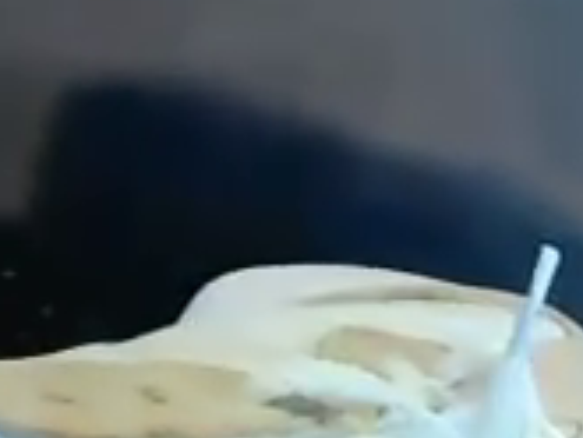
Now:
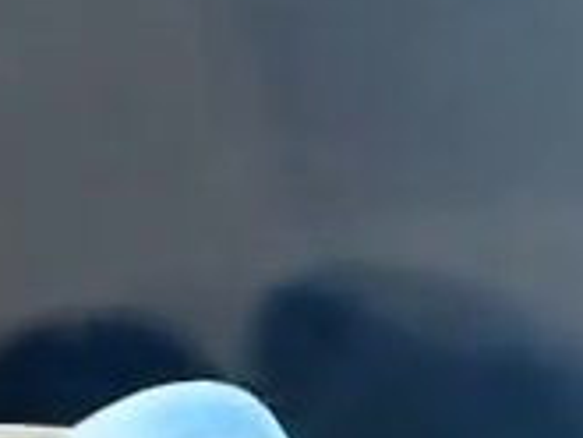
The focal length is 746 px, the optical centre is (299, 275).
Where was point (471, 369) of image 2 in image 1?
out of view
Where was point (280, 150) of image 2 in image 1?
[541, 116]
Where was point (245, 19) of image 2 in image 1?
[527, 12]
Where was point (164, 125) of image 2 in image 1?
[476, 75]
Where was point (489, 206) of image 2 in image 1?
out of view
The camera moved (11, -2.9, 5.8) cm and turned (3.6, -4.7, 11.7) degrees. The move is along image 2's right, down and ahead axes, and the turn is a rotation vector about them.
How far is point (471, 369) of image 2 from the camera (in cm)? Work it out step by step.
In image 1: out of view, so can't triangulate
Estimated depth ≈ 22.3 cm
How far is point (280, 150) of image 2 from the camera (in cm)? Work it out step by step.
In image 1: (541, 116)
Lens distortion: too large to triangulate
Estimated depth ≈ 21.5 cm
